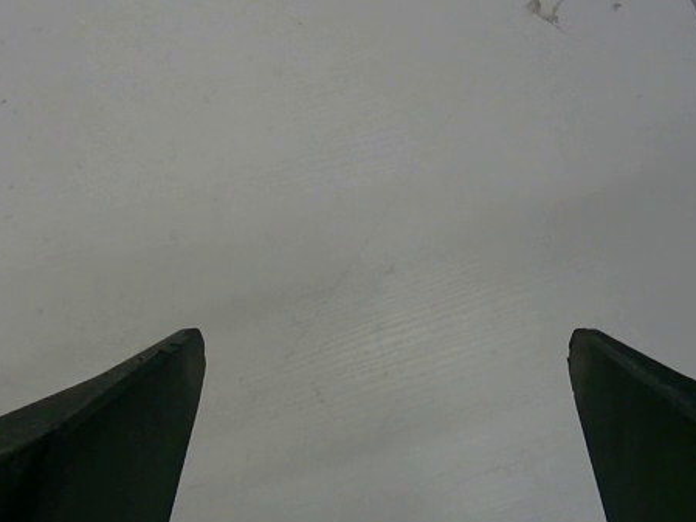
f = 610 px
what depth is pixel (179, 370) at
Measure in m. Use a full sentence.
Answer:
Pixel (179, 370) sits 0.135 m from the camera.
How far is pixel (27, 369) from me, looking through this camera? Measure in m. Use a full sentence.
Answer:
The distance from the camera to pixel (27, 369) is 0.360 m.
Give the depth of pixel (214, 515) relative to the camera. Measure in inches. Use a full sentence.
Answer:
Pixel (214, 515) is at a depth of 13.0 in.
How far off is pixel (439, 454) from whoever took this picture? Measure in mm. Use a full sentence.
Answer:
Pixel (439, 454) has a depth from the camera of 326 mm.
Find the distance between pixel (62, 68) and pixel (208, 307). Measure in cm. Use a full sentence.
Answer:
A straight line from pixel (62, 68) to pixel (208, 307) would be 19.5 cm long.
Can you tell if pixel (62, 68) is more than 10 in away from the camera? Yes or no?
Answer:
yes
